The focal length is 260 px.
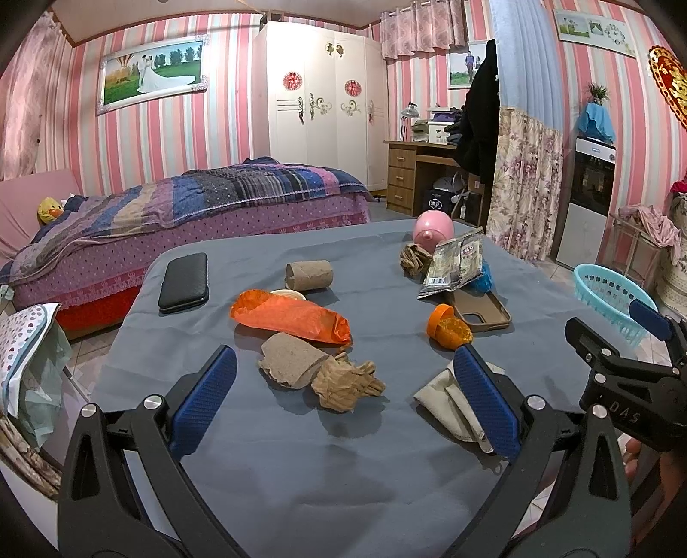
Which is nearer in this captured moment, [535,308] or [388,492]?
[388,492]

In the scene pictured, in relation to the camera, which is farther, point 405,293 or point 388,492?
point 405,293

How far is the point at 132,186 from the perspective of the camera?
2.106m

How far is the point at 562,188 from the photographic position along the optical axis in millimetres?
1496

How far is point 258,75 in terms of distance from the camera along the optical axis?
2.237 metres

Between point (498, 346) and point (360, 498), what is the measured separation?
0.221 meters

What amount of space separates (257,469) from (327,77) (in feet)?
10.339

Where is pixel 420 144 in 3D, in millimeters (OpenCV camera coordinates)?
(703, -1166, 2149)

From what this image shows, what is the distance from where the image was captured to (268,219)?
1.196 metres

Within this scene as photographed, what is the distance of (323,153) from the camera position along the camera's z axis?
268.6 cm

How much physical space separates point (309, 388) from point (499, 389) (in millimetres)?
188

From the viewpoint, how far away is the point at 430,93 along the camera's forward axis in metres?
2.365

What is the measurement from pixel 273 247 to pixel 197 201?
0.805 meters

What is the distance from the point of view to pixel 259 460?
159 mm

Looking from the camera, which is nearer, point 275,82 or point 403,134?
point 275,82

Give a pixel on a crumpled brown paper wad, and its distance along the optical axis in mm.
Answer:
(346, 386), 192 mm

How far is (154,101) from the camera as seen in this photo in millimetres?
1854

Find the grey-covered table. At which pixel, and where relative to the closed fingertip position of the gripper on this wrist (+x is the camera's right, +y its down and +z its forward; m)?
(301,472), offset (-0.031, 0.112, 0.022)

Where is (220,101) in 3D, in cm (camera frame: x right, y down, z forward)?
(-139.4, -194.5, 231.2)
